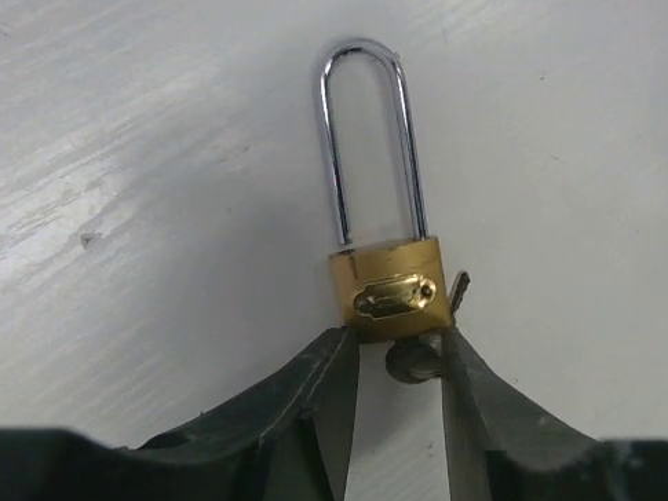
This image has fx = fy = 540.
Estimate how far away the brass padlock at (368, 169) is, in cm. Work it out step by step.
Physical size ≈ 8.1 cm
Edge pixels: (346, 42), (399, 336)
Size in pixels = sqrt((399 - 346)^2 + (336 - 42)^2) = 299 px
Distance from the camera = focal length * physical size / size in pixels = 540 * 8.1 / 299 = 14.6 cm
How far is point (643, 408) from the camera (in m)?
0.20
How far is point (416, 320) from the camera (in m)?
0.15
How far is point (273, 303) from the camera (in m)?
0.15
